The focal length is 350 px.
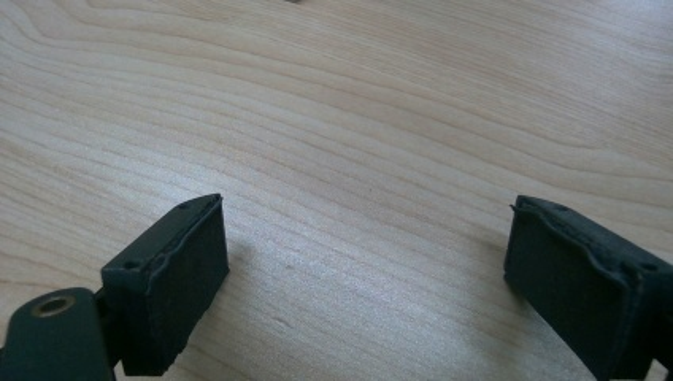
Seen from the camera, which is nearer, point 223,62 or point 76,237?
point 76,237

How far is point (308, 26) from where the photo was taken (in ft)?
0.494

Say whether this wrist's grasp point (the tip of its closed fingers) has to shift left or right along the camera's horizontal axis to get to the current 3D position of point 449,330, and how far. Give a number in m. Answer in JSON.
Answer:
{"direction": "right", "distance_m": 0.023}

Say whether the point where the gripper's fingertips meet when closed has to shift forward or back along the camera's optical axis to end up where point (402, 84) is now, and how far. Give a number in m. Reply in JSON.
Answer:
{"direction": "forward", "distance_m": 0.022}

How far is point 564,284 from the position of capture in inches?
2.67

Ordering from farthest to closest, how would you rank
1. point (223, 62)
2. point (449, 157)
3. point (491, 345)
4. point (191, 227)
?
point (223, 62) → point (449, 157) → point (491, 345) → point (191, 227)

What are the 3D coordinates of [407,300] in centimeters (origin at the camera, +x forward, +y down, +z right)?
(9.8, 3.2, 2.0)

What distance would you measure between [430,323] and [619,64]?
0.132 meters

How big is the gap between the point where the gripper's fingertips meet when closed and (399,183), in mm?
15

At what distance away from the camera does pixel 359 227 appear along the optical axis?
10.8 cm

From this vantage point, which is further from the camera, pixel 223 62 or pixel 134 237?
pixel 223 62

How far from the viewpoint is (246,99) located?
13.2cm

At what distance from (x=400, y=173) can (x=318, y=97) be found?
0.044 meters

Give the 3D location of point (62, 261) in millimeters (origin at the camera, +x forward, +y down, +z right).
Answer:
(104, 22, -83)

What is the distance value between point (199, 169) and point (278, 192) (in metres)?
0.029

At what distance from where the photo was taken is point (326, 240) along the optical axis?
107 millimetres

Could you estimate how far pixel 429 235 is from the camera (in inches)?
4.21

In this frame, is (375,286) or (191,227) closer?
(191,227)

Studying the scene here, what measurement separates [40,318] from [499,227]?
0.367ft

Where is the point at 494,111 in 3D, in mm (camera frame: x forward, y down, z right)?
(128, -29, 59)

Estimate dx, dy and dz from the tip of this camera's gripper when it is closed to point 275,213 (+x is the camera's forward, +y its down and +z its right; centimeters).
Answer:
(-0.2, 0.1, -2.8)

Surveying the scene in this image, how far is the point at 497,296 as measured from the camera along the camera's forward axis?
0.099 meters

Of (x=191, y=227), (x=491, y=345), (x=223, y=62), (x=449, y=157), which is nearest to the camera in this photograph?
(x=191, y=227)

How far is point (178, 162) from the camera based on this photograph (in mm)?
119

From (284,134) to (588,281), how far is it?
0.097 m

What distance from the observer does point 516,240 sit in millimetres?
81

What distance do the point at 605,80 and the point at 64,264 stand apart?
20.2 cm
